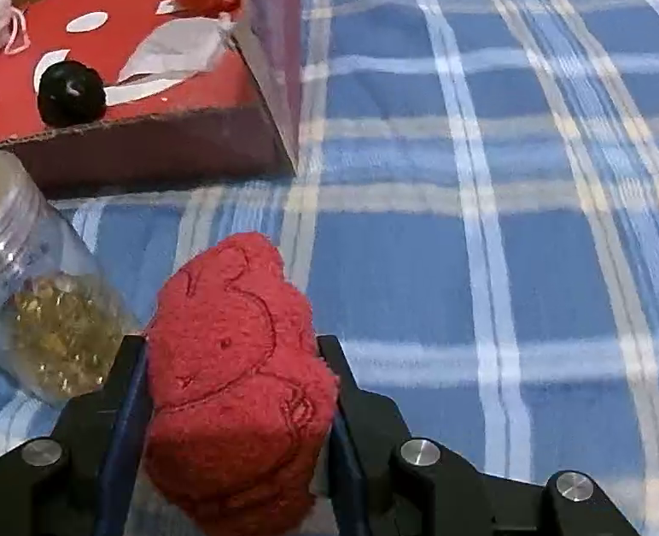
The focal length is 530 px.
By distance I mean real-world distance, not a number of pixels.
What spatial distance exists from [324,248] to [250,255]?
6.4cm

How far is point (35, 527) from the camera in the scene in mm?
58

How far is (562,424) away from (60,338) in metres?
0.140

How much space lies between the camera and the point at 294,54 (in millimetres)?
228

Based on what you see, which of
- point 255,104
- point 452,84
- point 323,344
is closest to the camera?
point 323,344

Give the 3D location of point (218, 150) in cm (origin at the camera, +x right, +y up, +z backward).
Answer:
(-4.1, 4.3, -18.8)

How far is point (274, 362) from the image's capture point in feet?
0.316

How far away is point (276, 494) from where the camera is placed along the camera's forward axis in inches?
3.53

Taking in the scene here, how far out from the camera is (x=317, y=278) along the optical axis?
6.85 inches

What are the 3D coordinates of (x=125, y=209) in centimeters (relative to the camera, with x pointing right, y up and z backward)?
(-8.0, 2.3, -19.7)

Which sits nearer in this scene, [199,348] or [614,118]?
[199,348]

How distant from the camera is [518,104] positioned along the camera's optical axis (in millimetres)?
215

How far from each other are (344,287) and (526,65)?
151mm

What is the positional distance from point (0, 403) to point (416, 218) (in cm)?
16.0

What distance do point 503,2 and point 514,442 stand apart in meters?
0.250

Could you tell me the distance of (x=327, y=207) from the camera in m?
0.193

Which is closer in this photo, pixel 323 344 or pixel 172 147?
pixel 323 344

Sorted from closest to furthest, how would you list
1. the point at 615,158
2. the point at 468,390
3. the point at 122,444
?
1. the point at 122,444
2. the point at 468,390
3. the point at 615,158

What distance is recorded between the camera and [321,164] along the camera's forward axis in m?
0.206

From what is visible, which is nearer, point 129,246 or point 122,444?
point 122,444

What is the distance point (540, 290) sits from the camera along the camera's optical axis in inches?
6.38

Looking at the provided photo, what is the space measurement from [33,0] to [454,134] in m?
0.392

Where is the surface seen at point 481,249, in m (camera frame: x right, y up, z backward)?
(0.052, 0.006, -0.175)
